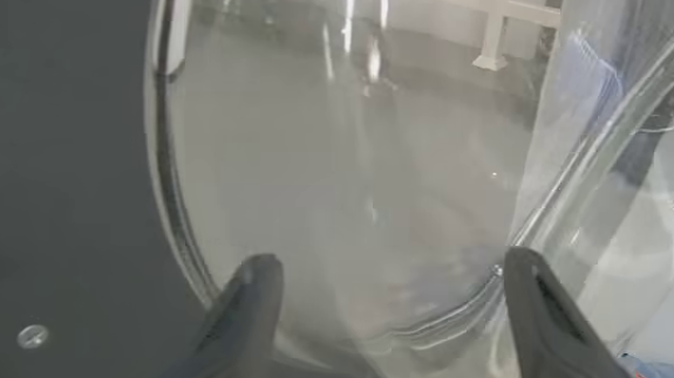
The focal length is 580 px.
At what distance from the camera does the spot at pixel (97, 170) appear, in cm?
It's roughly 16.2 centimeters from the lens.
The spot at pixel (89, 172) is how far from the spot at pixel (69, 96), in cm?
Approximately 2.1 centimeters.
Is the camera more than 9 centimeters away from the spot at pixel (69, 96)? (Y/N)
Y
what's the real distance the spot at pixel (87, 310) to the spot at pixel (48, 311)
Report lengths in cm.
It's about 1.0 centimeters.
